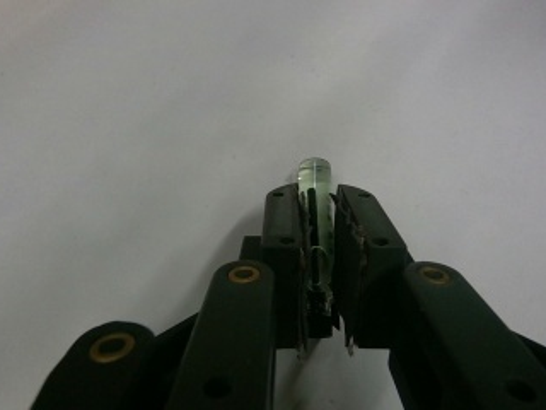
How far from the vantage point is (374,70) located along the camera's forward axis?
138 millimetres

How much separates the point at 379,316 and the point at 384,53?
0.351ft

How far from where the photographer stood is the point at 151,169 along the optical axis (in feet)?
0.39

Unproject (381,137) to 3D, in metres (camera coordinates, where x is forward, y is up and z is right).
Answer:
(0.126, 0.023, 0.037)

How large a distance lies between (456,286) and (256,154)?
0.07 m

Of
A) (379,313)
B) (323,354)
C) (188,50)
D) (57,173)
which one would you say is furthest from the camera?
(188,50)

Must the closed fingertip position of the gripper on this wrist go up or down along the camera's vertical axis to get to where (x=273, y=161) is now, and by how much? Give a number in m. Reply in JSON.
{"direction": "up", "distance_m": 0.022}

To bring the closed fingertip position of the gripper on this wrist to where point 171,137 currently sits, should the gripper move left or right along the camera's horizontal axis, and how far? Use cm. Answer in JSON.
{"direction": "left", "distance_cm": 4.7}

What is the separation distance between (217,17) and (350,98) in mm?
63

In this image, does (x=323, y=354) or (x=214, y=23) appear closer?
(x=323, y=354)

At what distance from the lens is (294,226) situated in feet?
0.26

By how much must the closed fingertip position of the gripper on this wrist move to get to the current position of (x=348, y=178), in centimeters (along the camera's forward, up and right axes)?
(0.6, 1.6, 1.2)

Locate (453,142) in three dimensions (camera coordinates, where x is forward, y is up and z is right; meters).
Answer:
(0.126, 0.021, 0.062)

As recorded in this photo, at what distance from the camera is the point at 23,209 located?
0.373 feet

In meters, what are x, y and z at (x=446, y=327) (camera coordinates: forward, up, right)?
(0.056, -0.019, 0.027)

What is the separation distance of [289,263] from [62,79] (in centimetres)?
11.4

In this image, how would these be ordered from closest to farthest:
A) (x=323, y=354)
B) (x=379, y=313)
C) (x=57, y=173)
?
(x=379, y=313) < (x=323, y=354) < (x=57, y=173)

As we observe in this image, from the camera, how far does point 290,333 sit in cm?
7.9

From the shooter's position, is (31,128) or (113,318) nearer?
(113,318)

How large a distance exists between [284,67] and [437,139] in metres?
0.06

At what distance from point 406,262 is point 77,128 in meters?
0.11

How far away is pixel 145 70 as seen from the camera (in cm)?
13.6

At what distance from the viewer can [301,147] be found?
0.12 m

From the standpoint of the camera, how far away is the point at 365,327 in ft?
0.25

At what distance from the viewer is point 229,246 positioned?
0.360 ft

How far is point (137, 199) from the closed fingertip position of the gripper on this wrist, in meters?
0.06

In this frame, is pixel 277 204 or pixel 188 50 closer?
pixel 277 204
